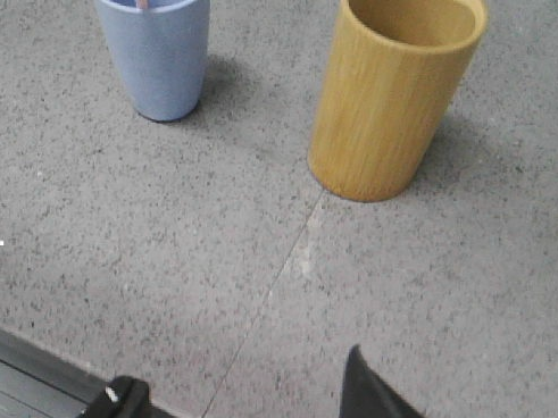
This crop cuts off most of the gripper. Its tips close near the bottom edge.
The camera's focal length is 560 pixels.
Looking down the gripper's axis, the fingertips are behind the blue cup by 28.9 centimetres.
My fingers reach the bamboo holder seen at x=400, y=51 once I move 8.3 centimetres to the right, 6.9 centimetres up and 21.3 centimetres forward.
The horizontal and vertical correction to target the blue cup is 5.2 centimetres to the left and 7.5 centimetres up.
